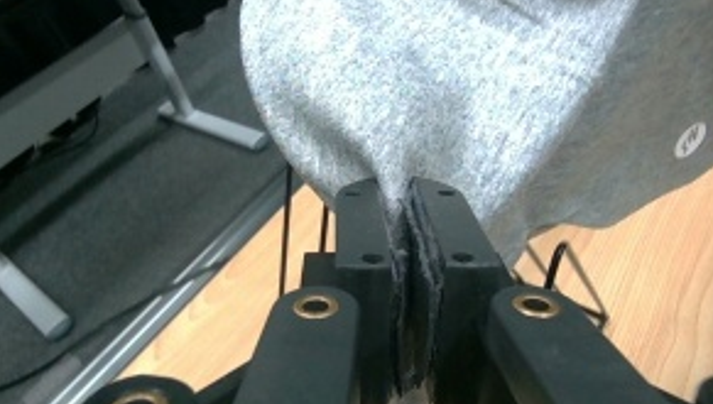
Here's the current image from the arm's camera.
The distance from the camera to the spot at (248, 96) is 6.3 ft.
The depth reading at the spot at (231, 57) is 7.0 ft.
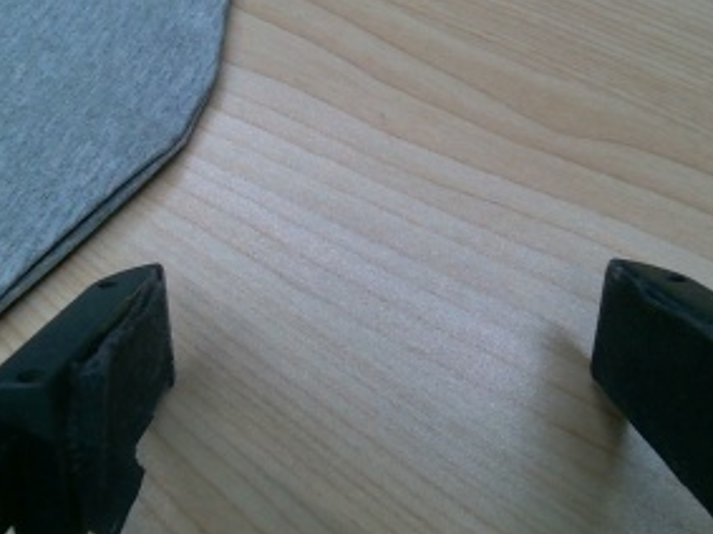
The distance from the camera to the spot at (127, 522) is 0.3 ft.
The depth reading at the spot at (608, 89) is 0.5 ft.
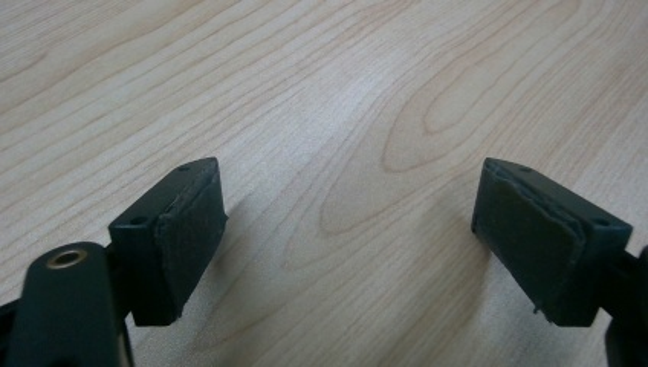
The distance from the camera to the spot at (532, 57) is 0.4 ft.
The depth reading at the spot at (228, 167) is 0.4 ft.
